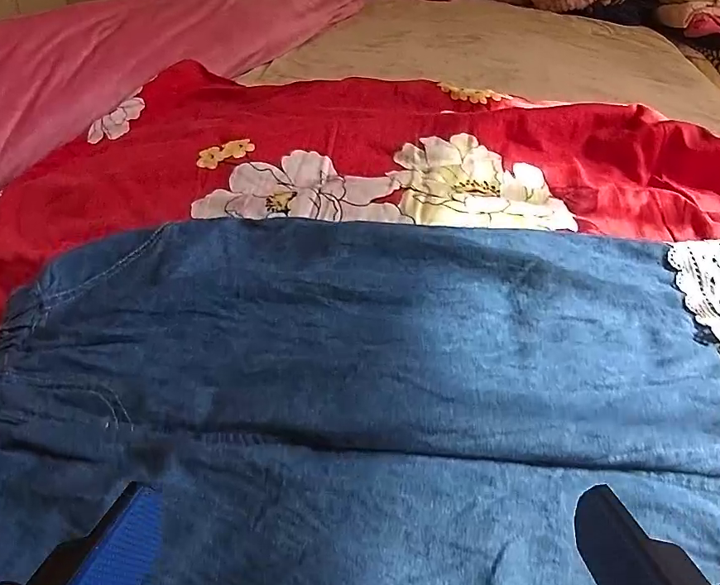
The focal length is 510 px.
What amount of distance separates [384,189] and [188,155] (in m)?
0.173

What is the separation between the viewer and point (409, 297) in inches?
11.07

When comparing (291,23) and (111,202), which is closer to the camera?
(111,202)

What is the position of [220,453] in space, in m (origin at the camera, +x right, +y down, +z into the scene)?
(-0.059, 0.067, 0.200)

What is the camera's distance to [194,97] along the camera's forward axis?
2.005 ft

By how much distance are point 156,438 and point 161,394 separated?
0.028 meters

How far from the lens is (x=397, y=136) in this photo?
43.1cm

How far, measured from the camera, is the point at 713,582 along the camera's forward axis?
0.477 ft

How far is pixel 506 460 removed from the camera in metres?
0.201

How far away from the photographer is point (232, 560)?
17.3 centimetres

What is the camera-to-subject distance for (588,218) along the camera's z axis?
0.368m

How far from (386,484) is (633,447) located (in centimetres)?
11.0

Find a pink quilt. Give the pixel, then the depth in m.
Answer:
[3,87], 0.461 m

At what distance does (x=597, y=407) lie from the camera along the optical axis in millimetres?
218

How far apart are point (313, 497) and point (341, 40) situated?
37.21 inches

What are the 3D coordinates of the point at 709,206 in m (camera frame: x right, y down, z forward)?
(0.321, -0.089, 0.386)

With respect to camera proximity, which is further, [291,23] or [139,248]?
[291,23]

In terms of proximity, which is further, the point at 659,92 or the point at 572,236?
the point at 659,92
